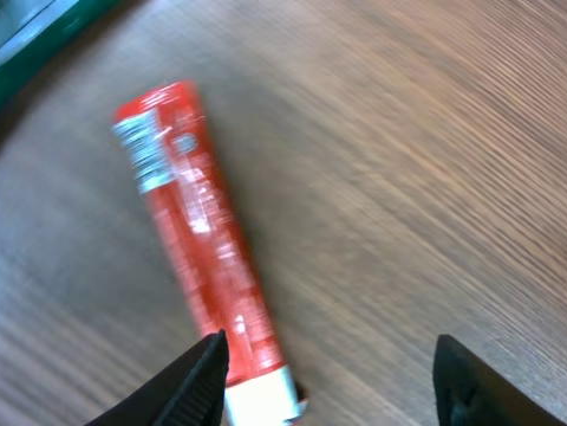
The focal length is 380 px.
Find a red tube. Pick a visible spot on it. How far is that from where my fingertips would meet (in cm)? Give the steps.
Where the fingertips would meet: pixel (329, 353), depth ~ 9.5 cm
Red tube: pixel (160, 128), depth ~ 15.3 cm
Forward = object depth - fingertip depth = 15.3 - 9.5 = 5.8 cm
Right of the fingertips ~ -6.8 cm
Down from the fingertips ~ -6.9 cm
Straight-line distance = sqrt(forward**2 + right**2 + down**2) = sqrt(5.8**2 + (-6.8)**2 + (-6.9)**2) = 11.3 cm
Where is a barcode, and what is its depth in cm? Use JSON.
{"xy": [136, 129], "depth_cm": 15.4}
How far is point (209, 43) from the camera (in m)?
0.167
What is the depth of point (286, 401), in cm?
14.6
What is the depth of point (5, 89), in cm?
15.2
